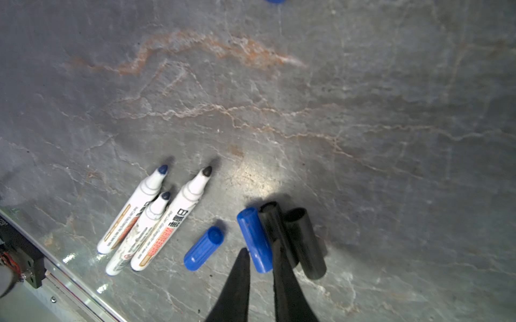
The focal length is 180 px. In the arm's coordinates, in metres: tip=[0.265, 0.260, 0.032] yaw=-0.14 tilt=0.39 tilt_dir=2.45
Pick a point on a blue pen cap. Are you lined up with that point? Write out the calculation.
Blue pen cap: at (254, 239)
Going straight down, the gripper lands at: (264, 245)
Offset right in the image ≈ -0.005 m
Offset up in the image ≈ 0.002 m
Image right, in the arm's axes = (cos(yaw), sin(yaw)) = (cos(-0.14), sin(-0.14)) = (0.990, -0.140)
Image up, in the arm's axes = (-sin(yaw), cos(yaw)) = (0.140, 0.990)
Move = offset right · image right + offset up · image up = -0.005 · (0.990, -0.140) + 0.002 · (0.140, 0.990) = (-0.005, 0.003) m
Target = tip + move = (0.265, 0.260) + (-0.005, 0.003) = (0.260, 0.263) m
Length of the move = √((-0.005)² + 0.003²) = 0.006 m
Lined up (within 0.02 m)? 0.006 < 0.02, so yes
